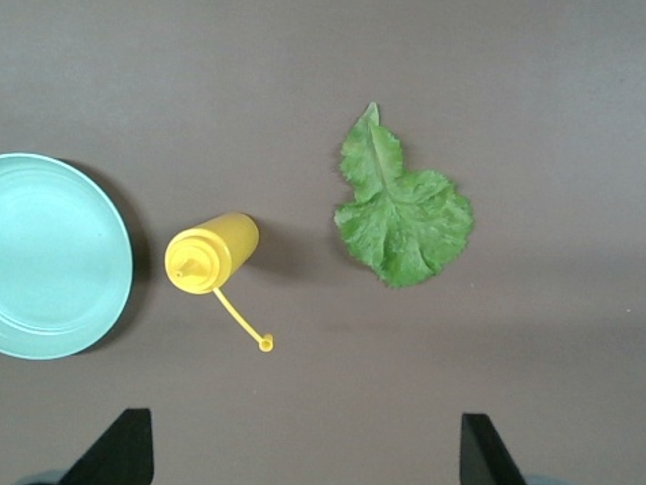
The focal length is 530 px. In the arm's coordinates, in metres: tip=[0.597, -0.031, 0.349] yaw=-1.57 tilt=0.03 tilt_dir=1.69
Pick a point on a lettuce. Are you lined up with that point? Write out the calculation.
Lettuce: pixel (398, 213)
Where the gripper would land: (341, 250)
Error right in the picture ≈ 0.054 m
Error up in the picture ≈ 0.037 m
Picture right, in the arm's axes = (cos(yaw), sin(yaw)) = (cos(-1.57), sin(-1.57)) = (0.001, -1.000)
Picture up, in the arm's axes = (-sin(yaw), cos(yaw)) = (1.000, 0.001)
Move = error right × picture right + error up × picture up = 0.054 × (0.001, -1.000) + 0.037 × (1.000, 0.001) = (0.037, -0.054) m
Goal = tip + move = (0.597, -0.031) + (0.037, -0.054) = (0.634, -0.085) m
Length of the move = √(0.037² + (-0.054)²) = 0.065 m
Lined up (within 0.02 m)? 0.065 ≥ 0.02, so no
